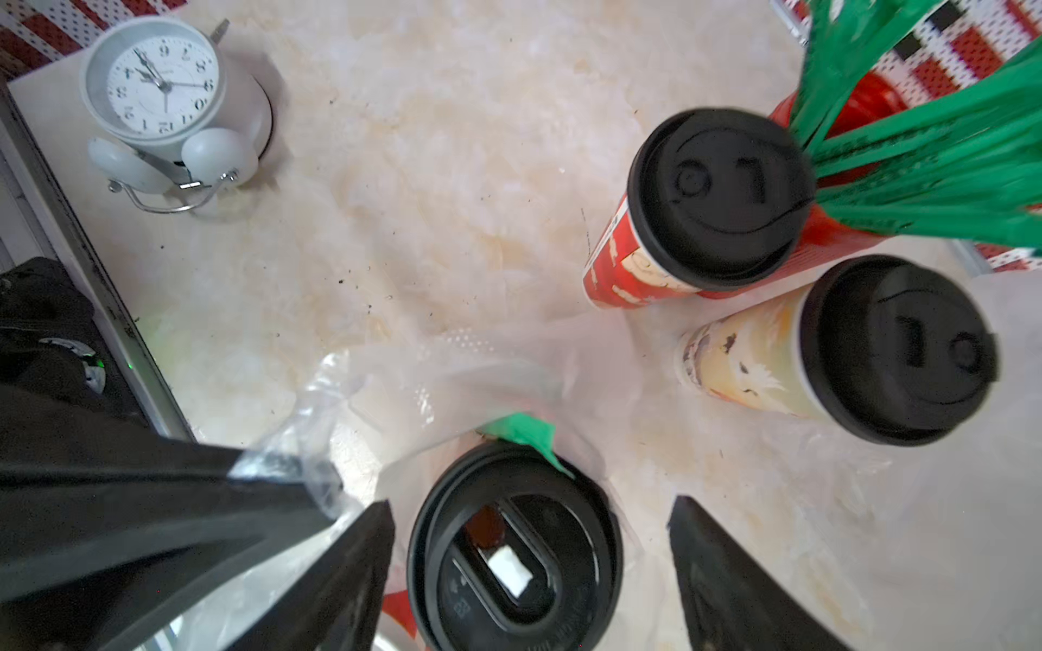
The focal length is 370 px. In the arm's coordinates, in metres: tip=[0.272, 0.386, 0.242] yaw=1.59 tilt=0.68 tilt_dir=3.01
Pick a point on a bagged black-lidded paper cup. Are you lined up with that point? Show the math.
Bagged black-lidded paper cup: pixel (512, 562)
Going straight down, the gripper lands at: (512, 488)
Error right in the picture ≈ 0.001 m
Error up in the picture ≈ -0.027 m
Picture right, in the arm's axes = (cos(yaw), sin(yaw)) = (cos(1.59), sin(1.59)) = (-0.019, 1.000)
Picture up, in the arm's axes = (-sin(yaw), cos(yaw)) = (-1.000, -0.019)
Move = error right * picture right + error up * picture up = 0.001 * (-0.019, 1.000) + (-0.027) * (-1.000, -0.019) = (0.027, 0.002) m
Goal = tip + move = (0.272, 0.386) + (0.027, 0.002) = (0.299, 0.388) m
Distance to move = sqrt(0.027^2 + 0.002^2) = 0.027 m
Lined up (within 0.02 m)? 0.027 >= 0.02, so no
